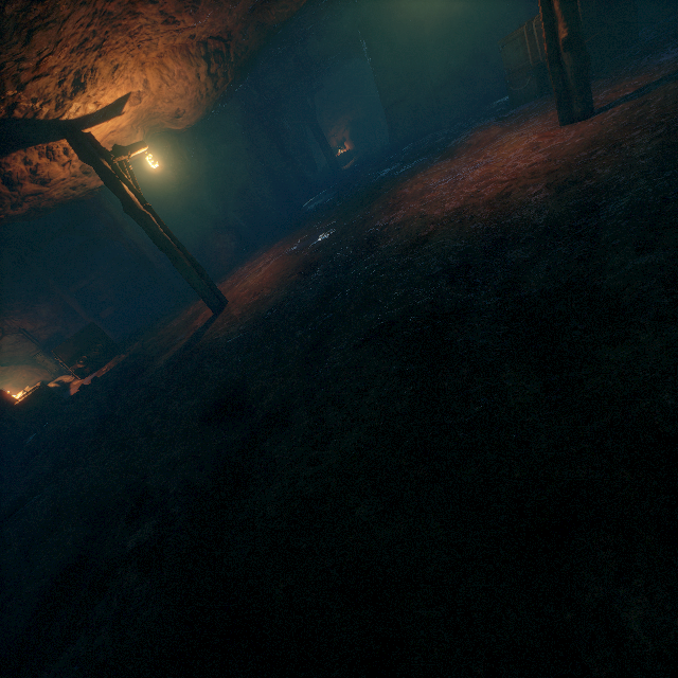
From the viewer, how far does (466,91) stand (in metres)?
13.2

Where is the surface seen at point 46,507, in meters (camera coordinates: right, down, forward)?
(-4.40, 2.54, 5.09)

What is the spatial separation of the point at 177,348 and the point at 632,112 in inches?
395

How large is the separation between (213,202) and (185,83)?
618cm

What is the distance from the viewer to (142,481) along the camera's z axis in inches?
168

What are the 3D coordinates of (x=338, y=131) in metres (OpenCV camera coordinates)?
(-0.04, -14.49, 23.72)

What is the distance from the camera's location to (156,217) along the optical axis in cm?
809

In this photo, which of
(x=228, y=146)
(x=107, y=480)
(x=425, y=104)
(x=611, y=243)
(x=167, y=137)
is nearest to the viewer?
(x=611, y=243)

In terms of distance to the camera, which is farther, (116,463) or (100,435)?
(100,435)

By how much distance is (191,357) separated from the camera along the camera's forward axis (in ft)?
22.7

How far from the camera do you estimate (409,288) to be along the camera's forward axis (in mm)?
4523

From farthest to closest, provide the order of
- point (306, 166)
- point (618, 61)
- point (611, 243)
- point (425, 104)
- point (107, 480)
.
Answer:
point (306, 166), point (425, 104), point (618, 61), point (107, 480), point (611, 243)

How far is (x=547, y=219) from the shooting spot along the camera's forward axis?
4324 millimetres

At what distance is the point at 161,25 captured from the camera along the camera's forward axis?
6.62 meters

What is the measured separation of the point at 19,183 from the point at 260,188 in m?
10.4

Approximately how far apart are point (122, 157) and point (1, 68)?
329cm

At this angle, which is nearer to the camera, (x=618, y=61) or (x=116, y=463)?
(x=116, y=463)

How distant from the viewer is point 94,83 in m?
6.38

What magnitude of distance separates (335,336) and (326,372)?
0.75 meters

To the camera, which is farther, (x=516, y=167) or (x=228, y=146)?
(x=228, y=146)

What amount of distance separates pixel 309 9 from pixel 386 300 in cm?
1147

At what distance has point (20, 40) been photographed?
4.22 meters

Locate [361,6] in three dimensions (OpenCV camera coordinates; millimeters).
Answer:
(816, -11894, 12141)
